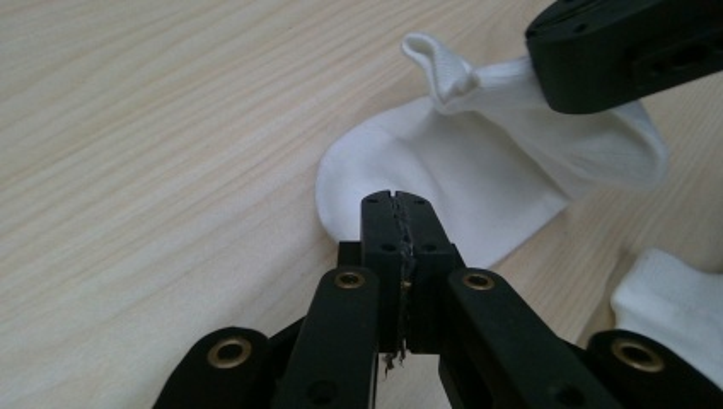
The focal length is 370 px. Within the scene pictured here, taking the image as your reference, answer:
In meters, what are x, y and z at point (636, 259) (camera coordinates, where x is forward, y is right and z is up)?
(0.156, 0.117, -0.023)

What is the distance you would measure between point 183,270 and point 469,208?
11.2 centimetres

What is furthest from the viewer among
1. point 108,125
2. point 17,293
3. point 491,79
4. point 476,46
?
point 476,46

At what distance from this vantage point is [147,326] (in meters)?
0.119

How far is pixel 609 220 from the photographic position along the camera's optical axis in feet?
0.541

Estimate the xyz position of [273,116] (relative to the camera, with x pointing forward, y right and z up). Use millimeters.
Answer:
(169, -40, 40)

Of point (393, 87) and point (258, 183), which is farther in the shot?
point (393, 87)

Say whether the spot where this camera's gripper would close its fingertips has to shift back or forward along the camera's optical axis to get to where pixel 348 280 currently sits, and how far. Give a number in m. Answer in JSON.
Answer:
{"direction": "back", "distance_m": 0.046}

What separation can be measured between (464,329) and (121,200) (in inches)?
5.32

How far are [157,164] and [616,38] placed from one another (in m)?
0.155

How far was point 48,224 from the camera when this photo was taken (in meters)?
0.131

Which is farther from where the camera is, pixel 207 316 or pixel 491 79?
pixel 207 316

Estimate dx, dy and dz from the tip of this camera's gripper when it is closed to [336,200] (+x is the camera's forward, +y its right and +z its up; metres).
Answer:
(0.026, -0.019, 0.009)

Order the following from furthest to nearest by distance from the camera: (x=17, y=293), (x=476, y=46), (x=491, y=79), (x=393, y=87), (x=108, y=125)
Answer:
1. (x=476, y=46)
2. (x=393, y=87)
3. (x=108, y=125)
4. (x=17, y=293)
5. (x=491, y=79)

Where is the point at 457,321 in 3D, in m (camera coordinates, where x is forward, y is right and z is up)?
(0.063, 0.017, -0.020)

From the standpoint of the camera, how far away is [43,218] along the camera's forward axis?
0.132 m

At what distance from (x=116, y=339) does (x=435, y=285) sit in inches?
4.14

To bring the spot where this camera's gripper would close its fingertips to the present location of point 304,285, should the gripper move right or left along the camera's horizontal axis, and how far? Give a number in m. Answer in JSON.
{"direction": "left", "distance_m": 0.030}

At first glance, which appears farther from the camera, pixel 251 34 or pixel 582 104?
pixel 251 34

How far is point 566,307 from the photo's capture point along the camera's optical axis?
142mm

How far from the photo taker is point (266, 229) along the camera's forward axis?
0.464ft

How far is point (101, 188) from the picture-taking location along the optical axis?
0.461 ft

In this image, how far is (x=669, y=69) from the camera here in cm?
7.7

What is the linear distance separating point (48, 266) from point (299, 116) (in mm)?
109

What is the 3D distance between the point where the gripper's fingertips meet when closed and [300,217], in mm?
46

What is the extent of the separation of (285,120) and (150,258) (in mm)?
80

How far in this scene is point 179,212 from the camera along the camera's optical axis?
0.140 m
